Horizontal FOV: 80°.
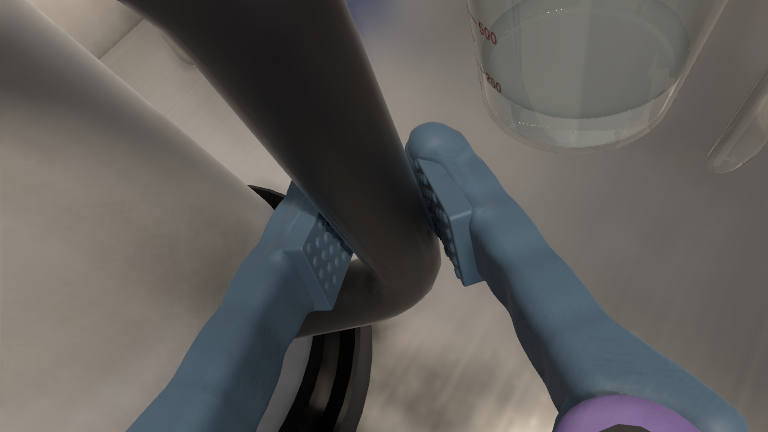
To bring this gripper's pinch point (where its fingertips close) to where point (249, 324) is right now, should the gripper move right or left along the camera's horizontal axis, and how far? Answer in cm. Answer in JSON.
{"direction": "left", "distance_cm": 2.7}

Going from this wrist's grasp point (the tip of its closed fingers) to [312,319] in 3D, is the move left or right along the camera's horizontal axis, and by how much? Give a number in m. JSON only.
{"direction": "left", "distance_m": 0.025}

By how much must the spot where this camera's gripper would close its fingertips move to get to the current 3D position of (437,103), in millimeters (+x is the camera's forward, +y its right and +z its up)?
(140, 32, 57)

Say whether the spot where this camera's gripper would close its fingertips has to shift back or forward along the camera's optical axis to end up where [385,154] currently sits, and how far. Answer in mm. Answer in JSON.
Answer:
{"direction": "back", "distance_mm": 51}

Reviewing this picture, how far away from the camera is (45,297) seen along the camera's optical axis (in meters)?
0.091

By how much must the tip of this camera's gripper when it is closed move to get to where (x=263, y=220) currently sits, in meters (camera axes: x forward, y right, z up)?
(0.038, -0.047, -0.013)

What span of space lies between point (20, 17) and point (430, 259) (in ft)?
0.355

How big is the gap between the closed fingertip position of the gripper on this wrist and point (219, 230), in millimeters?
53

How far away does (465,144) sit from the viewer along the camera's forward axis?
11.7 centimetres

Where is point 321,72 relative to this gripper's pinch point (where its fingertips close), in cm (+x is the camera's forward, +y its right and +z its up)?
(-7.2, -0.9, 0.9)

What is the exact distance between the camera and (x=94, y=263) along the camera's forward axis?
99 millimetres

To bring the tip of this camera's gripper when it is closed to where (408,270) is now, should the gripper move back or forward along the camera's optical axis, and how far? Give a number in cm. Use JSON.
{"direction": "back", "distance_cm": 1.7}

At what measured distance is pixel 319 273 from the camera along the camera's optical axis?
108 mm

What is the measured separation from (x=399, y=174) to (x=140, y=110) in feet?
0.272

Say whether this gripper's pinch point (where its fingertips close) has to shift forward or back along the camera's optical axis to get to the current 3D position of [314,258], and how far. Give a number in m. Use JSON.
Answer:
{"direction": "back", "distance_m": 0.030}

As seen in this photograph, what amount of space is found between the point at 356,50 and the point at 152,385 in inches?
3.93

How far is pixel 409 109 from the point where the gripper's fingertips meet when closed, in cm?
15.3

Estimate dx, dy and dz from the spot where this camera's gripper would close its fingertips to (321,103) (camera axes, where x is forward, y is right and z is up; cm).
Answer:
(-6.9, -1.0, 0.5)

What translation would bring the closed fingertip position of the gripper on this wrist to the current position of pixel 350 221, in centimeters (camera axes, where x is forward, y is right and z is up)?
(-4.1, -0.8, -1.2)

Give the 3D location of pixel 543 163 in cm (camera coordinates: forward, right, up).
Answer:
(23.7, 8.3, 2.7)
